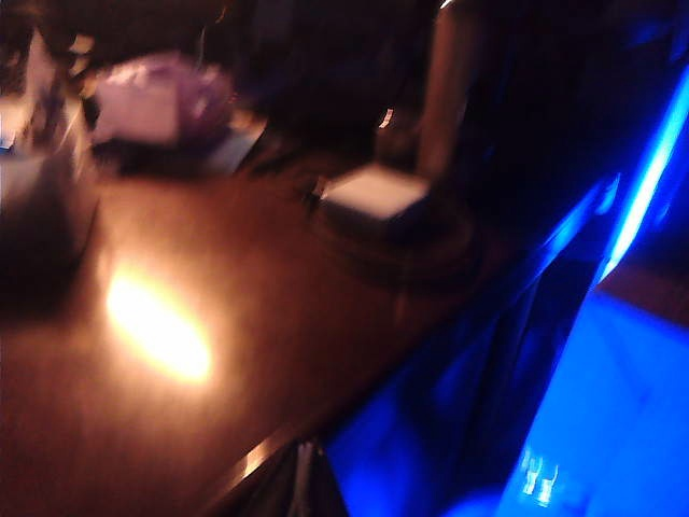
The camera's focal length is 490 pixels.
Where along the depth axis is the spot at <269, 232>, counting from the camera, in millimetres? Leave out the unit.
430

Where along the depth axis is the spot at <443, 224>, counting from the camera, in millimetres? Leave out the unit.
463

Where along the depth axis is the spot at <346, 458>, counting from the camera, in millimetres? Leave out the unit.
278

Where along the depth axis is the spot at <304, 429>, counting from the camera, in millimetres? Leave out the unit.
251

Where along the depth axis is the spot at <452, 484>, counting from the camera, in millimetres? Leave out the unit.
967

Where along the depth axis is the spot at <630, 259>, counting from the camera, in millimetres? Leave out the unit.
375

